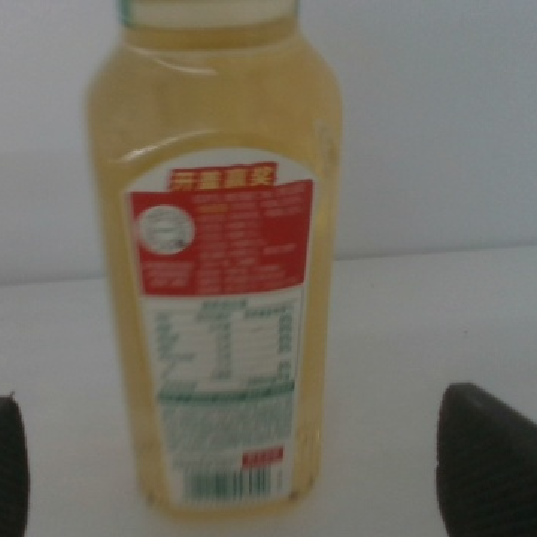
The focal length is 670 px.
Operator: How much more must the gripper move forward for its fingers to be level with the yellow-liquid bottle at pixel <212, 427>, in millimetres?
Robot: 58
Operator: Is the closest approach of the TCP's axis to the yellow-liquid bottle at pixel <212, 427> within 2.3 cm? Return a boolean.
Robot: False
